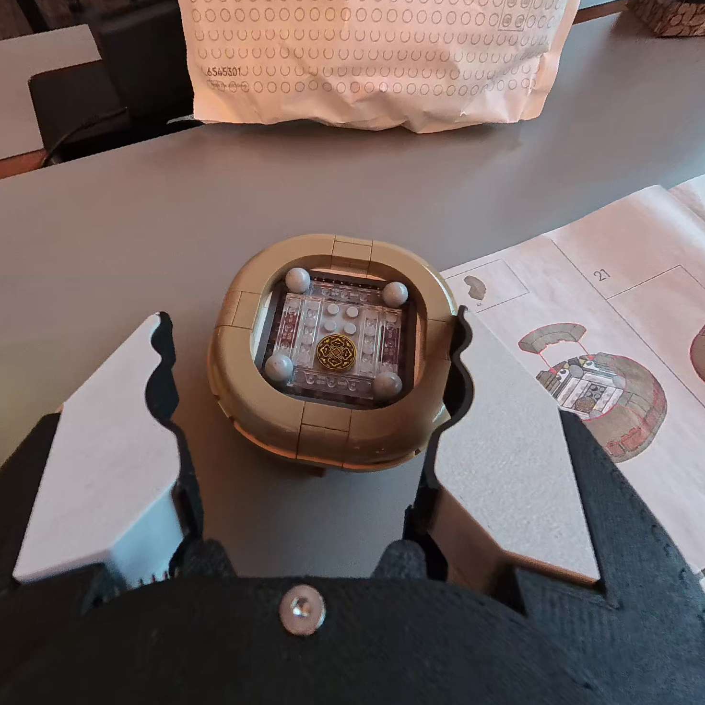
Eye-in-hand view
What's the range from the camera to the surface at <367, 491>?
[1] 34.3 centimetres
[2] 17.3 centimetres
2
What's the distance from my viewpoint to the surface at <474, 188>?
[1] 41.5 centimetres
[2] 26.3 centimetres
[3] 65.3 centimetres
2
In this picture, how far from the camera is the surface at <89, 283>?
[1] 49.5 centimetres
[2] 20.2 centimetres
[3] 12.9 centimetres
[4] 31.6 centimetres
2
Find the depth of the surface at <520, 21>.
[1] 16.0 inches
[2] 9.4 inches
2
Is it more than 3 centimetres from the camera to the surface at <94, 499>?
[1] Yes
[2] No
1
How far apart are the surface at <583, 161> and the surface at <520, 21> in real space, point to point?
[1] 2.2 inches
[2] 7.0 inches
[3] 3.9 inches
3
